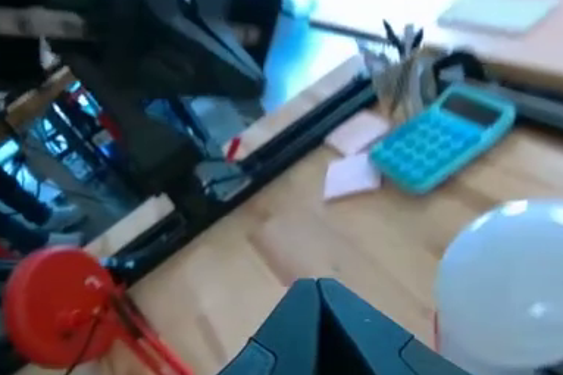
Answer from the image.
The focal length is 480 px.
Relative to the teal calculator seen at 452,133, does the lightbulb seen at 529,272 belong to the foreground or the background of the shot?
(A) the background (B) the foreground
-> B
Would turning the camera to the left make the lightbulb seen at 529,272 drift toward the edge of the frame?
(A) yes (B) no
-> A
If someone wrongly assumed the lightbulb seen at 529,272 and the teal calculator seen at 452,133 were equally far from the camera, would they overestimate or underestimate how big the lightbulb seen at 529,272 is compared with the teal calculator seen at 452,133?
(A) underestimate (B) overestimate
-> B
If I poke the lightbulb seen at 529,272 on its right side, will it slide toward the centre of the photo?
(A) yes (B) no
-> A
If you pan a magnifier upward starting at the photo's bottom edge, which of the teal calculator seen at 452,133 or the lightbulb seen at 529,272 does it pass over first?
(A) the teal calculator (B) the lightbulb
-> B
